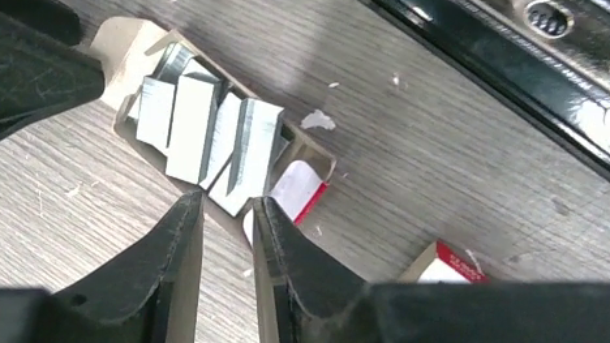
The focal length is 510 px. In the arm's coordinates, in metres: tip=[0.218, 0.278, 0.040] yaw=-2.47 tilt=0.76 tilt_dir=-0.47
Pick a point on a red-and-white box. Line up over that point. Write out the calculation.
Red-and-white box: at (439, 264)
Spot straight below the gripper: (249, 189)
Error right in the picture ≈ 0.059 m
Error up in the picture ≈ -0.015 m
Picture right, in the arm's axes = (cos(yaw), sin(yaw)) = (cos(-2.47), sin(-2.47)) = (-0.783, -0.622)
Picture up, in the arm's axes = (-sin(yaw), cos(yaw)) = (0.622, -0.783)
Move = error right · picture right + error up · picture up = 0.059 · (-0.783, -0.622) + (-0.015) · (0.622, -0.783) = (-0.056, -0.025) m
New position = tip + move = (0.218, 0.278) + (-0.056, -0.025) = (0.162, 0.253) m
Distance to move = √((-0.056)² + (-0.025)²) = 0.061 m
Lined up before moving (within 0.02 m)? 0.061 ≥ 0.02, so no
